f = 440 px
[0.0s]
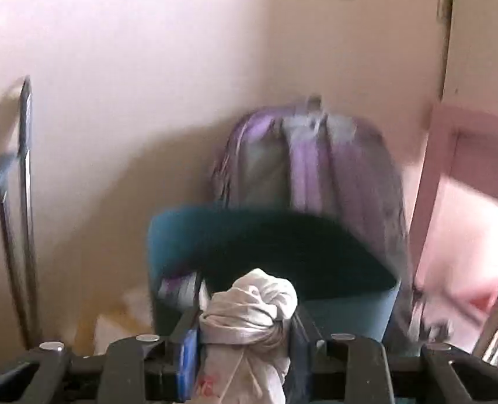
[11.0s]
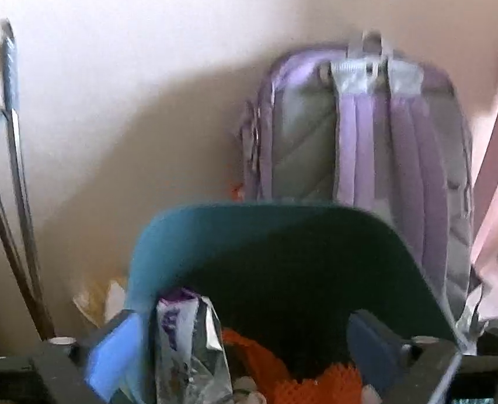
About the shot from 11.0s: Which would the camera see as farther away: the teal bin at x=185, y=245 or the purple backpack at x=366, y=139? the purple backpack
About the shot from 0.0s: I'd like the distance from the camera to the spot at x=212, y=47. roughly 0.689 meters
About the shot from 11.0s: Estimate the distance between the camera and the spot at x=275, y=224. roughly 0.404 meters
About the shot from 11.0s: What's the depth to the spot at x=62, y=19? roughly 0.478 meters
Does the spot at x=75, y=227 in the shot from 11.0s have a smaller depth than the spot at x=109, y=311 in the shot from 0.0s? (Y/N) Y
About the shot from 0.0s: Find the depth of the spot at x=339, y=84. roughly 0.786 meters
